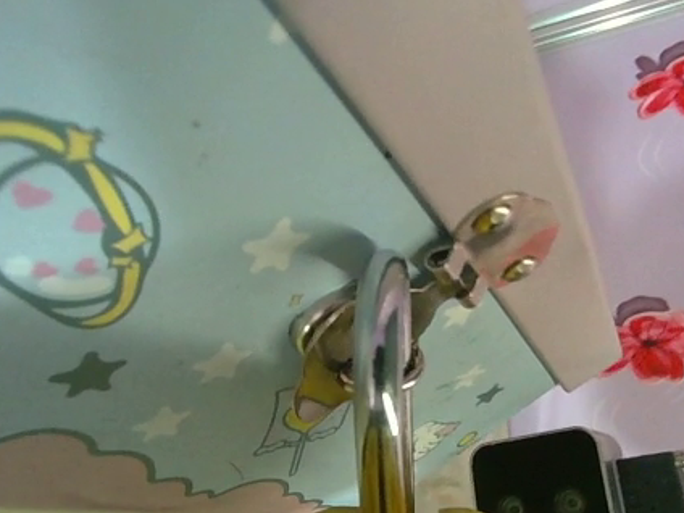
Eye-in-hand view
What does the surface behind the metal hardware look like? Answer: Light blue with cartoon stars
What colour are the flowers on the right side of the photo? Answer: Red
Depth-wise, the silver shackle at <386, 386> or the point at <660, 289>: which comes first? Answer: silver shackle at <386, 386>
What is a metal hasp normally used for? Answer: It is used with a padlock to keep a door or lid shut.
